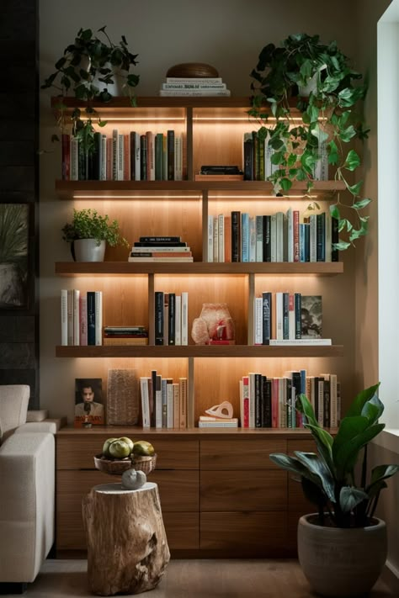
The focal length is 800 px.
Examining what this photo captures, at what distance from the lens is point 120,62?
3955 millimetres

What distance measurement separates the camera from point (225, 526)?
3.87 m

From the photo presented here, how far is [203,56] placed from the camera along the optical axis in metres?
4.29

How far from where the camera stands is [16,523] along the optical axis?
330 cm

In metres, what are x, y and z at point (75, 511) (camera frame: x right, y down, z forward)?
(-0.60, 1.03, 3.87)

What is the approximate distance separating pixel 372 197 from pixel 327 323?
755 millimetres

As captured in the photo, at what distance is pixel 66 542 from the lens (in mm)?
3871

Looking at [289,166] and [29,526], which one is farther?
[289,166]

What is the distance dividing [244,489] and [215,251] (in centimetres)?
119

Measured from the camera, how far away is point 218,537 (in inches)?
152

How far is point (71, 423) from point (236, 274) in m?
1.18

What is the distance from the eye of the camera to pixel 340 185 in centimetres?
403

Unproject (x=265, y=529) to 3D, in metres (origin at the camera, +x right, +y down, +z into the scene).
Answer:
(0.32, 1.12, 3.87)

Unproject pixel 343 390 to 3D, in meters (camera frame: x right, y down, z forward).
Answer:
(0.76, 0.49, 4.26)

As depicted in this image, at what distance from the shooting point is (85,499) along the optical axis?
3.45m

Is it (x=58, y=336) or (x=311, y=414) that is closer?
(x=311, y=414)

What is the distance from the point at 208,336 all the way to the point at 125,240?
0.66 meters

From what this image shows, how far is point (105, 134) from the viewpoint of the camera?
4.27 metres

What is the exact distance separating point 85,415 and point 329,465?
4.50 feet

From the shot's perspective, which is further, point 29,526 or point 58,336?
point 58,336

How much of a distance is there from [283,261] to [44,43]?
1.73 m
